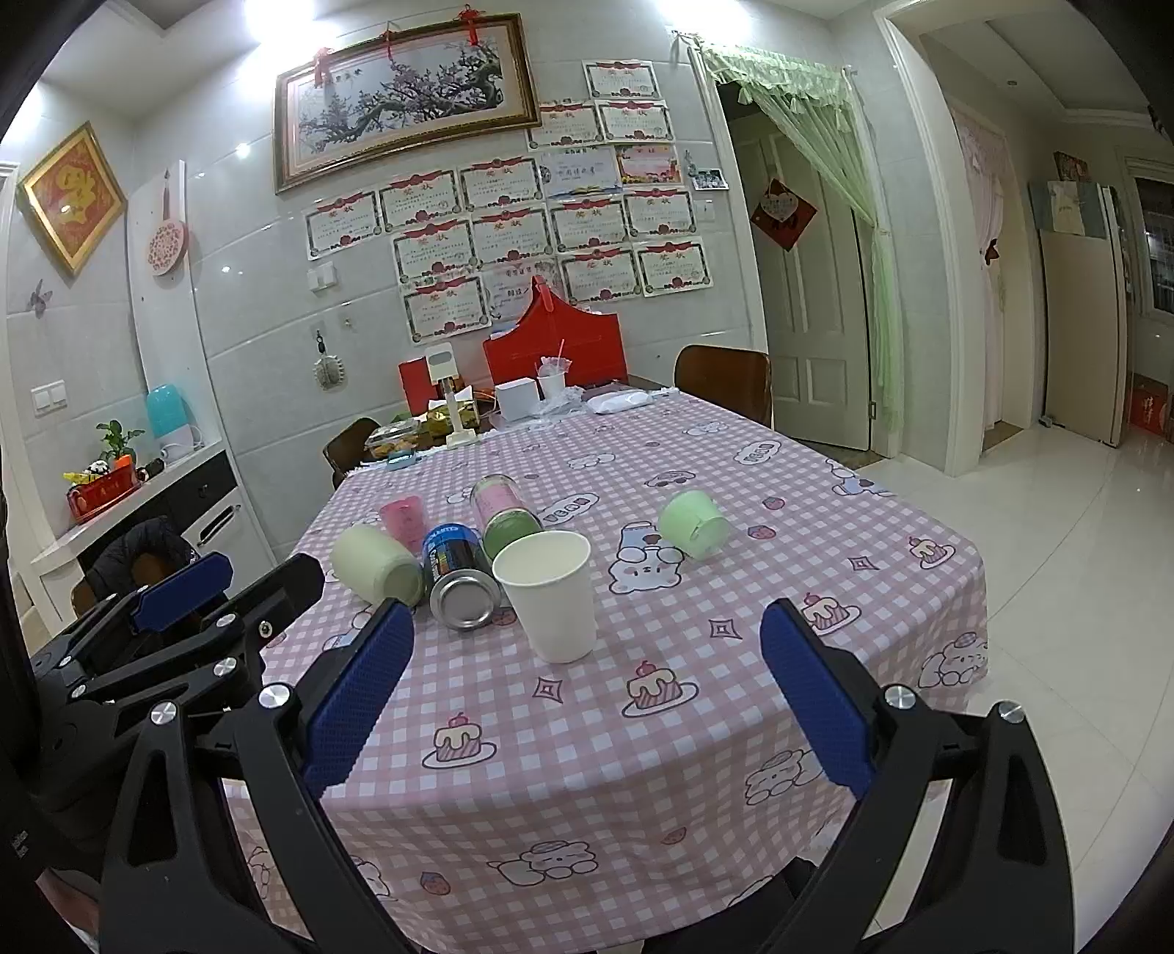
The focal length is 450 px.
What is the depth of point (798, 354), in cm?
235.5
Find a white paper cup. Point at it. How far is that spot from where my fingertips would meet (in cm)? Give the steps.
Where the fingertips would meet: pixel (588, 602), depth ~ 12.9 cm
White paper cup: pixel (548, 591), depth ~ 30.1 cm
Ahead = object depth - fingertip depth = 30.1 - 12.9 = 17.2 cm
Right of the fingertips ~ -2.6 cm
Down from the fingertips ~ 4.1 cm
Total distance = sqrt(ahead**2 + right**2 + down**2) = sqrt(17.2**2 + (-2.6)**2 + 4.1**2) = 17.9 cm
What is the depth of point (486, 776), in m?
0.242
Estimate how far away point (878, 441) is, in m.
2.137
